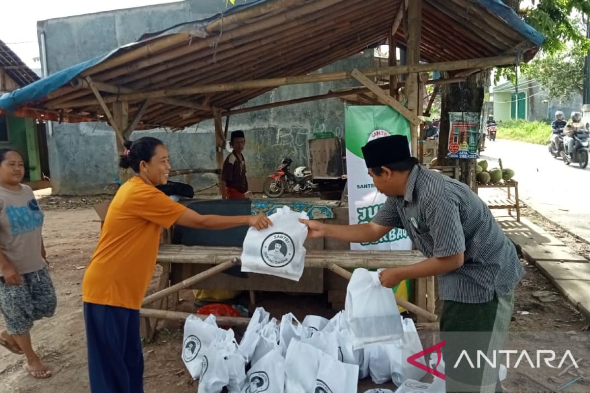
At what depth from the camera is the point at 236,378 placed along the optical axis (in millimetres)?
3092

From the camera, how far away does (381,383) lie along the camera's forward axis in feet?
11.0

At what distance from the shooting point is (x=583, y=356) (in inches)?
146

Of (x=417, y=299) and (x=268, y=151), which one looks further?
(x=268, y=151)

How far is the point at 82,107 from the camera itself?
5.22 metres

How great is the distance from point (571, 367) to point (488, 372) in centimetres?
190

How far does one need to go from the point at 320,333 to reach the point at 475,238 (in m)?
1.62

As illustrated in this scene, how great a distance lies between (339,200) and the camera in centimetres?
456

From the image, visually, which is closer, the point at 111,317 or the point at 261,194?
the point at 111,317

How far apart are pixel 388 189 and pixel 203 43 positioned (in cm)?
242

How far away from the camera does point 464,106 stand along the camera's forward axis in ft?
22.2

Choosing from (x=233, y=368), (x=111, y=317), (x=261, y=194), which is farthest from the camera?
(x=261, y=194)

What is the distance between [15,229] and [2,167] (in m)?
0.47

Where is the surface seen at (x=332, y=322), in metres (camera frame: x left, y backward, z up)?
(-0.30, -3.53, -1.00)

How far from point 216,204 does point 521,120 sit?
36.0m

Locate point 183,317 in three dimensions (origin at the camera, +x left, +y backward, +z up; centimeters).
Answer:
(99, -397, -108)

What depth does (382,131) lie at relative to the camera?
4078 mm

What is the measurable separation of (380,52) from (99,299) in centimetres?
1066

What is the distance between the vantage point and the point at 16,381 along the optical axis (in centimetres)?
361

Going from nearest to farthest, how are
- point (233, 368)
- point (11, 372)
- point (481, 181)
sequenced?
point (233, 368) → point (11, 372) → point (481, 181)

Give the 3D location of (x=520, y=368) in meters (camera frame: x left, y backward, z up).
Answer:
(-1.78, -3.51, -1.35)

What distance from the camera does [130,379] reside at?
2.83m

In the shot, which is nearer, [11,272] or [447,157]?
[11,272]
